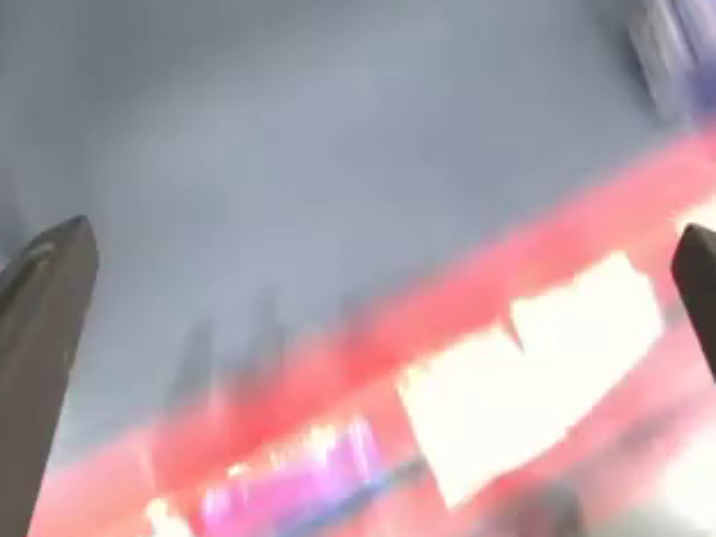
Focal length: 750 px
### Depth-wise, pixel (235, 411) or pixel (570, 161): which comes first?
Pixel (235, 411).

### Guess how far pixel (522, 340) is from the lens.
11.7 inches.

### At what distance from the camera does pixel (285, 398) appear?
10.6 inches.

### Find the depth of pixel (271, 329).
11.1 inches.

